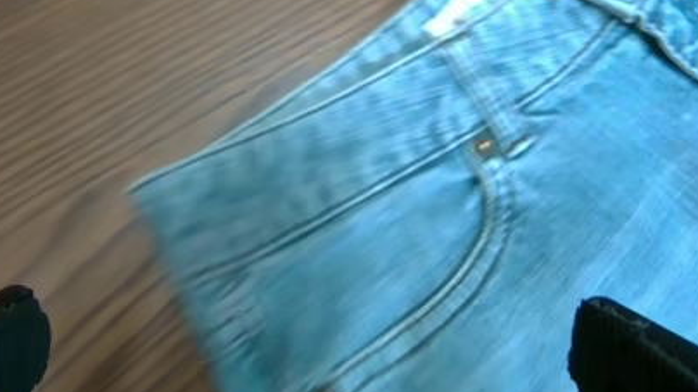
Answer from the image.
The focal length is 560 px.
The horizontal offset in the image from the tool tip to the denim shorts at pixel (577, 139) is 11.0 cm to the right.
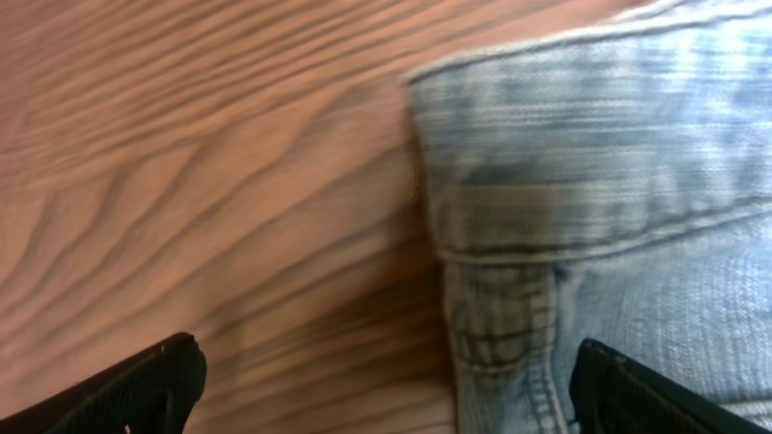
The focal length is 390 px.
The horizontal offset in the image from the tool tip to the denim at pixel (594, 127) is 5.1 cm to the right.
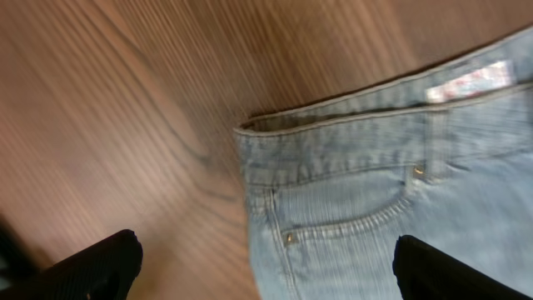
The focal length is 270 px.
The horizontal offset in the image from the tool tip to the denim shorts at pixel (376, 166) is 8.2 cm to the right.
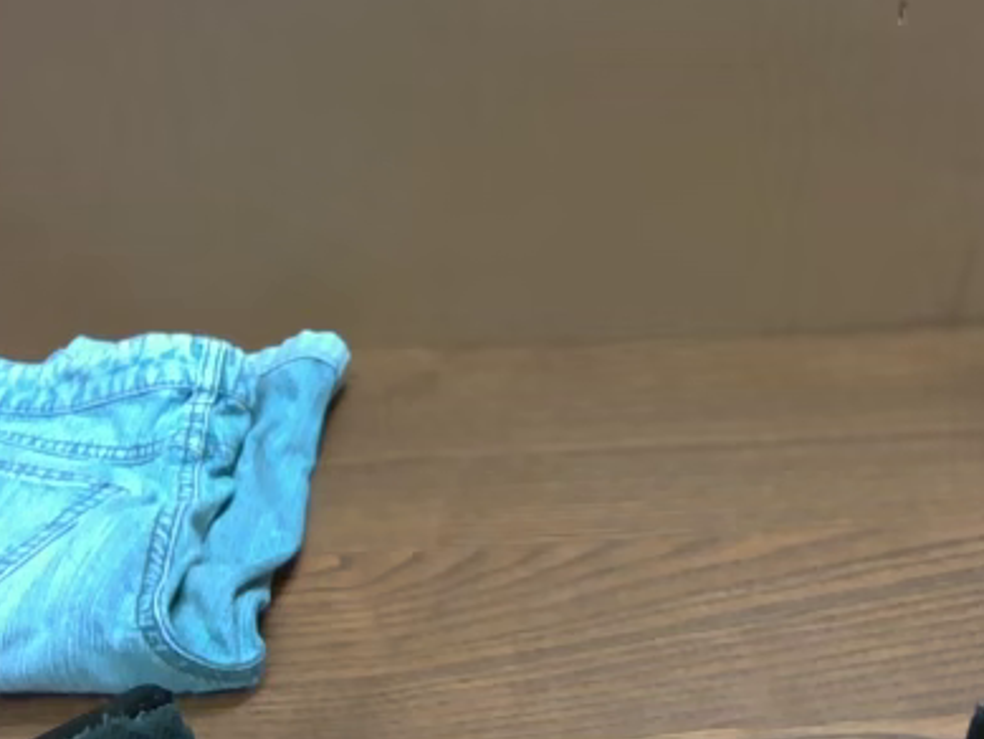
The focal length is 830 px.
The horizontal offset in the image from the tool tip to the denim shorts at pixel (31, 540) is 23.5 cm to the left.
